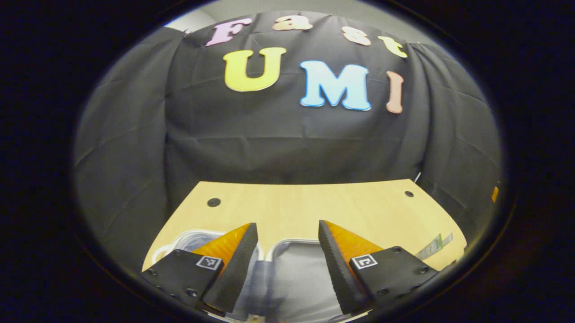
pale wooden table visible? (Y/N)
Y
